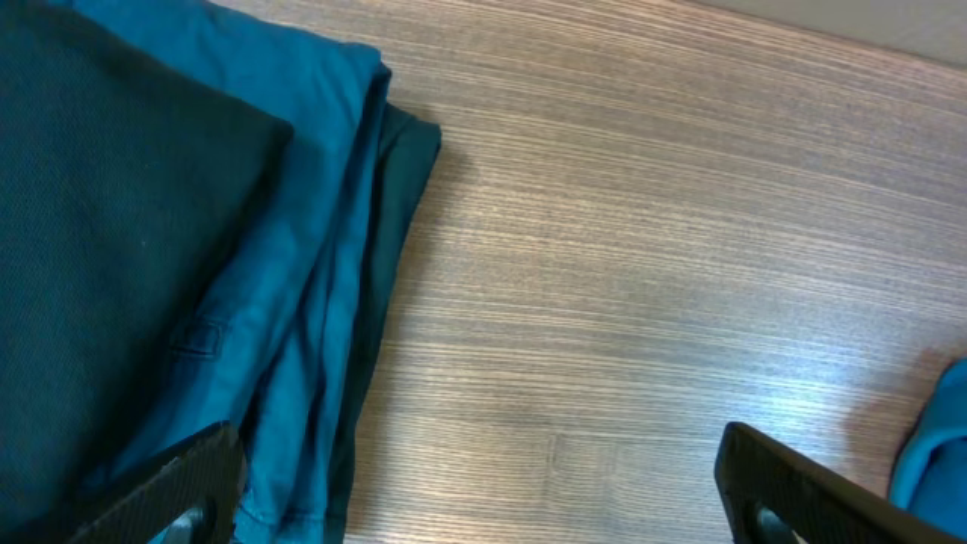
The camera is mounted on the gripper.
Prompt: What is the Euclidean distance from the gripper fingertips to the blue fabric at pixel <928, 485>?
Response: Approximately 35 centimeters.

